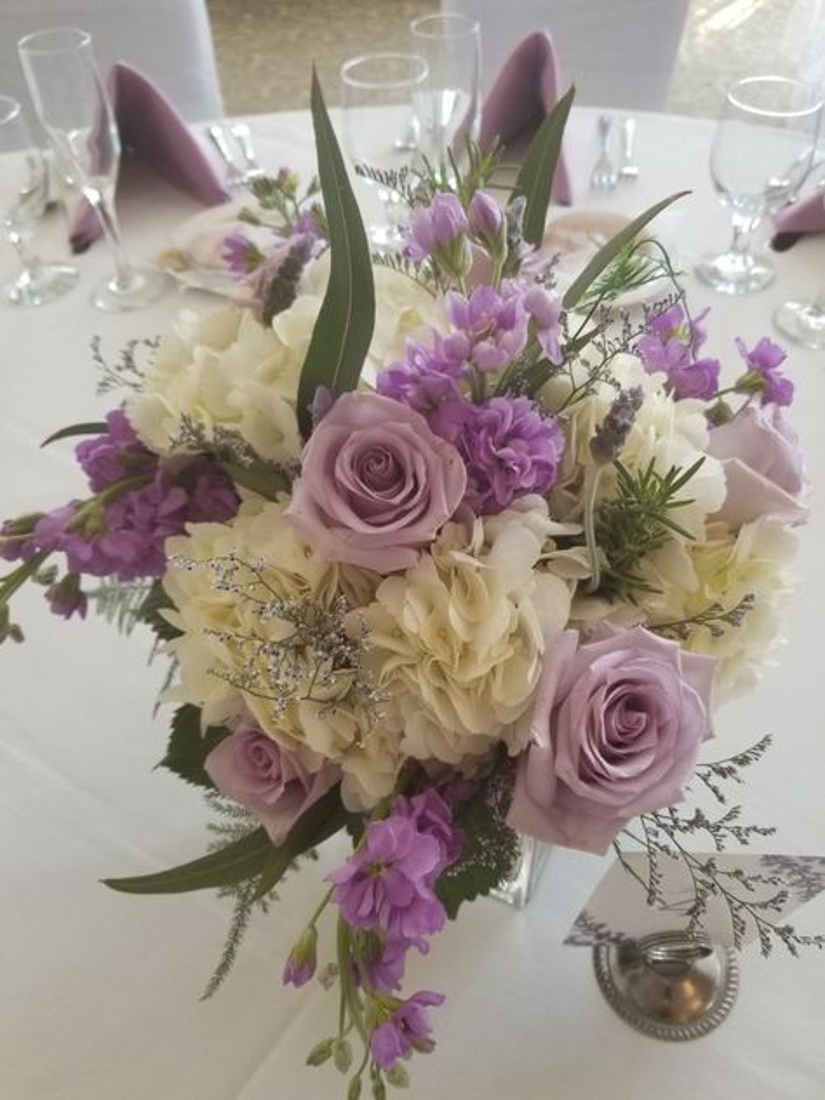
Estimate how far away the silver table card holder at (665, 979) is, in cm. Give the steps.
Edges: (596, 982), (738, 982)
Actual size ~ 8.6 cm
Size in the image = 738 - 596 = 142 px
Focal length ~ 980 px
Distance = focal length * actual size / size in the image = 980 * 8.6 / 142 = 59.4 cm
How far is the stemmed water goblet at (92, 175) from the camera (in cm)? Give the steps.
Edges: (48, 29), (135, 308)
Actual size ~ 32.7 cm
Size in the image = sqrt((135 - 48)**2 + (308 - 29)**2) = 292 px
Distance = focal length * actual size / size in the image = 980 * 32.7 / 292 = 109.7 cm
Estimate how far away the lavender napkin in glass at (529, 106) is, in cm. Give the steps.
Edges: (536, 31), (556, 203)
Actual size ~ 21.5 cm
Size in the image = sqrt((556 - 536)**2 + (203 - 31)**2) = 173 px
Distance = focal length * actual size / size in the image = 980 * 21.5 / 173 = 121.8 cm
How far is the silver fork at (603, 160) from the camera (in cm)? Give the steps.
Edges: (608, 114), (603, 191)
Actual size ~ 9.7 cm
Size in the image = sqrt((608 - 603)**2 + (191 - 114)**2) = 77 px
Distance = focal length * actual size / size in the image = 980 * 9.7 / 77 = 123.5 cm
